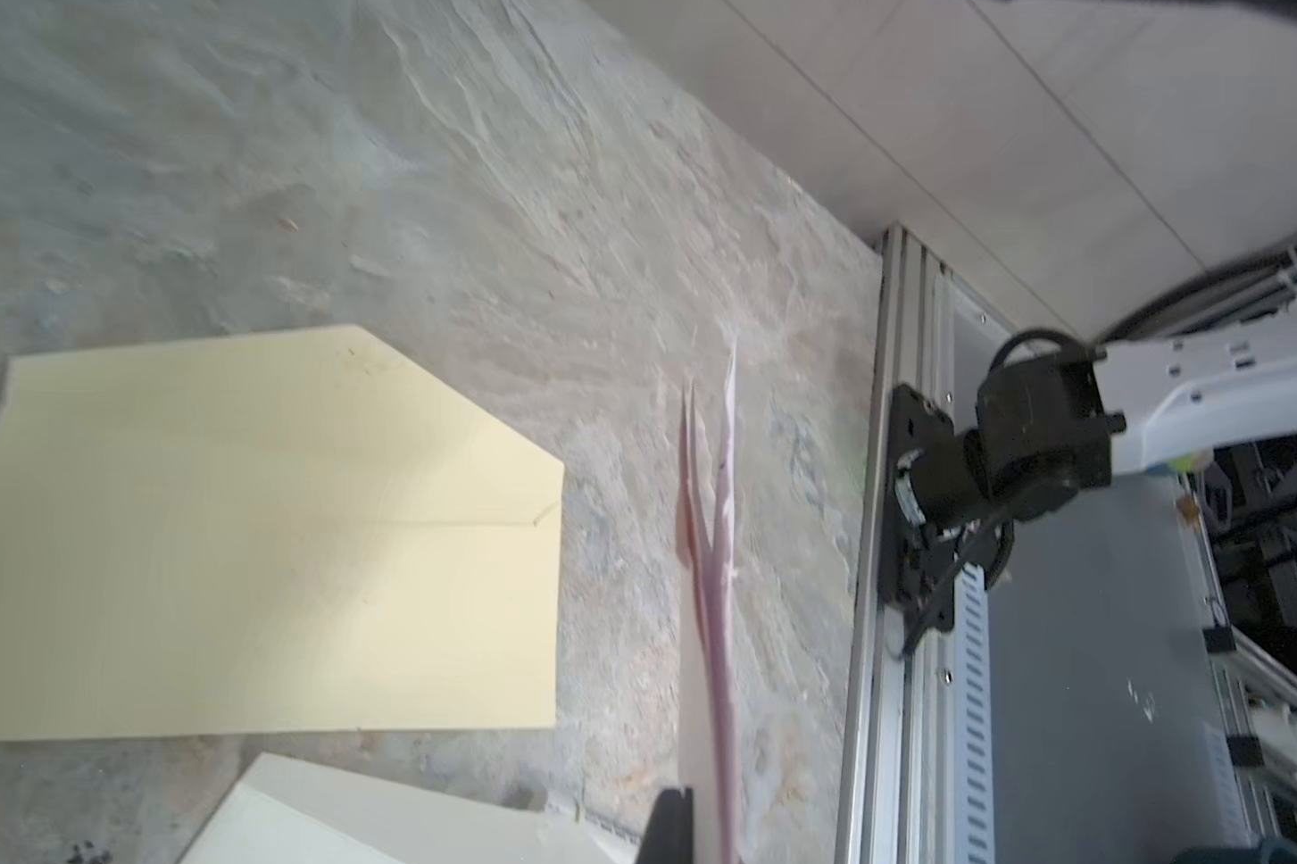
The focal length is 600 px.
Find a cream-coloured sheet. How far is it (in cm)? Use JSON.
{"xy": [255, 538], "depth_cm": 25.1}
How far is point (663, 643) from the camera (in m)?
0.336
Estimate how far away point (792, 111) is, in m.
0.597
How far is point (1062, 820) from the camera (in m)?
0.451
